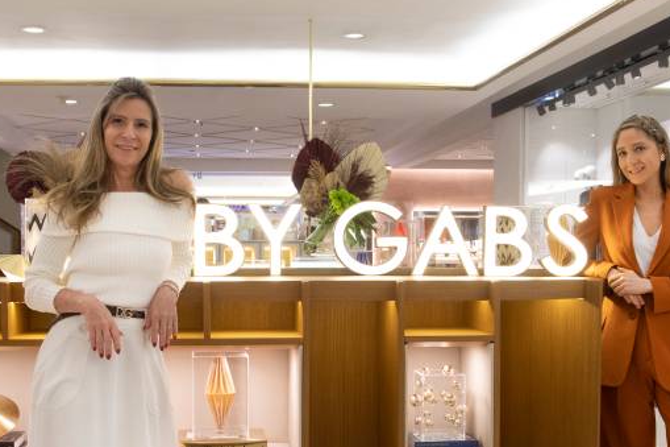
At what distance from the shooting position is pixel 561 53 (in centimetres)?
966

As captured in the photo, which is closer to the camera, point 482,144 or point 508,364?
point 508,364

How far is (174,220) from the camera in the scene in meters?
2.75

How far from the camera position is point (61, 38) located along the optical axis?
397 inches

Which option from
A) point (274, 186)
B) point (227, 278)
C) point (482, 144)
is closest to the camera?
point (227, 278)

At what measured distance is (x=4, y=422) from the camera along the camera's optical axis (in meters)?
3.10

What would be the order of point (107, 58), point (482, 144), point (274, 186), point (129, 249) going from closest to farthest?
point (129, 249), point (107, 58), point (482, 144), point (274, 186)

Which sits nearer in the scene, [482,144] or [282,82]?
[282,82]

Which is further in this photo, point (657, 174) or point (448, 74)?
point (448, 74)

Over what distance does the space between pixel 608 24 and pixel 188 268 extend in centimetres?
664

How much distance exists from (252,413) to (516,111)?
9.74 m

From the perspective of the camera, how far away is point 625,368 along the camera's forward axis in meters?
3.33

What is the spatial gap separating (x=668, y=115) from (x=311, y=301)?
291 inches

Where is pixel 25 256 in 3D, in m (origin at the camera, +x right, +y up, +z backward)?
(-1.06, -0.11, -3.28)

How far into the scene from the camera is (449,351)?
3467 millimetres

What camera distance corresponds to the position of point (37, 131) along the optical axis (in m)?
15.9

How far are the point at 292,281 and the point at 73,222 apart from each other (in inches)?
31.0

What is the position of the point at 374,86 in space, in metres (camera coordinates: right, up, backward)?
(0.48, 1.65, -11.75)

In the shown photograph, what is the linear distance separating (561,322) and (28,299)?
72.4 inches

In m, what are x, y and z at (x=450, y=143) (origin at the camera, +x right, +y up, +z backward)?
(1.98, 1.36, -16.50)

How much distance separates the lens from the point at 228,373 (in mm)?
3178

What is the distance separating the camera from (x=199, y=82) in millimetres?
11482

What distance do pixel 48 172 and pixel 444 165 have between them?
19.6 m
